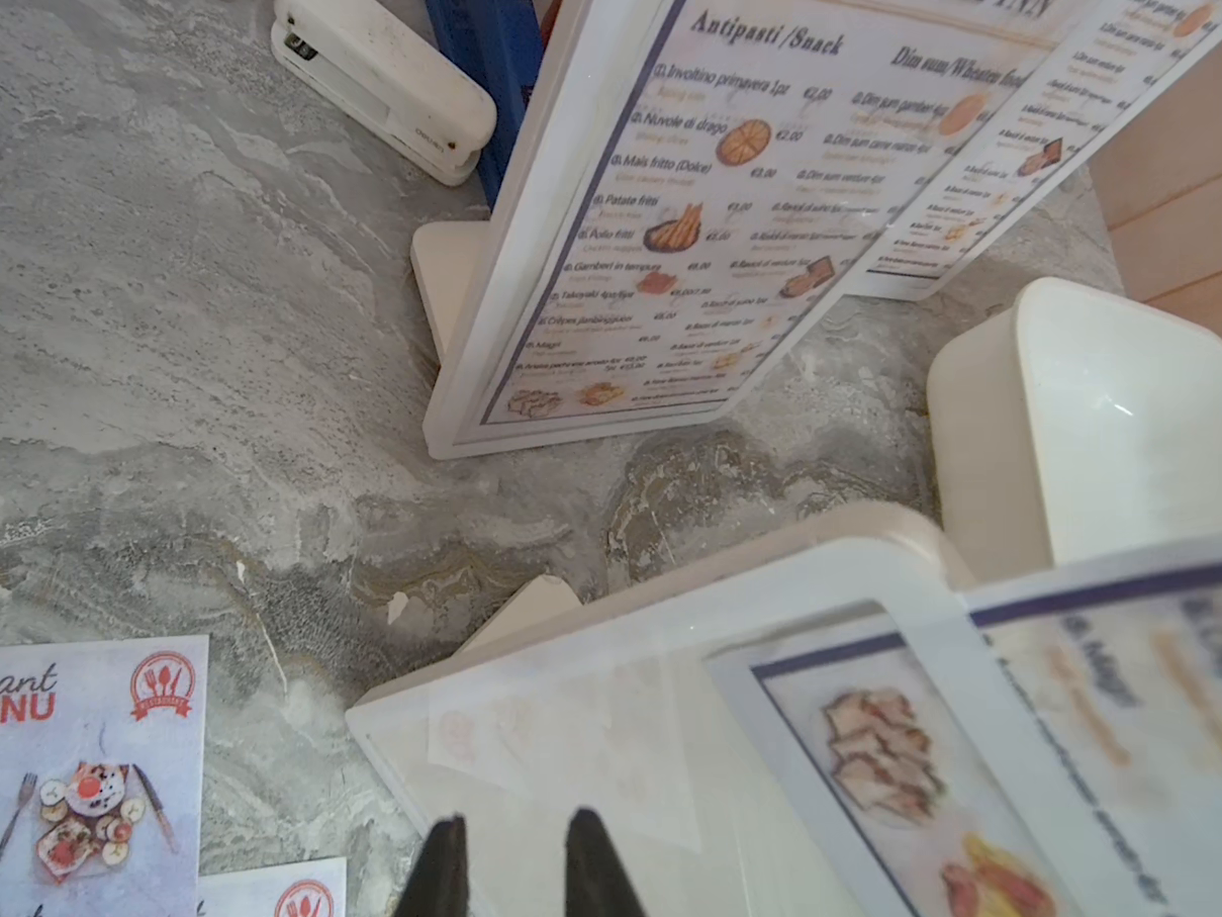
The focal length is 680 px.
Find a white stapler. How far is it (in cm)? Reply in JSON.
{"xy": [348, 49], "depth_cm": 29.0}
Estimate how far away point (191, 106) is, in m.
0.293
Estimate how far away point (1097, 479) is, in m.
0.463
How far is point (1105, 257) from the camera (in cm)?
54.4
